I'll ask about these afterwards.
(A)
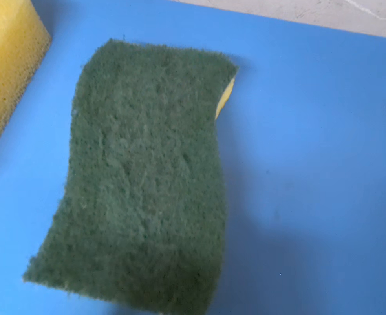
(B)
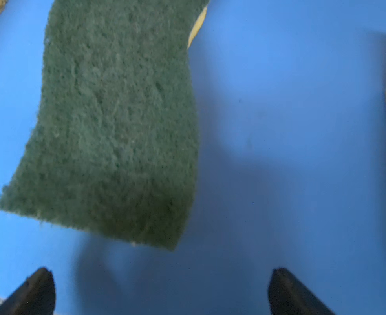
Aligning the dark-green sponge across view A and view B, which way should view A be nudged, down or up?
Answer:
Up
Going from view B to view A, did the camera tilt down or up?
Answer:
Up
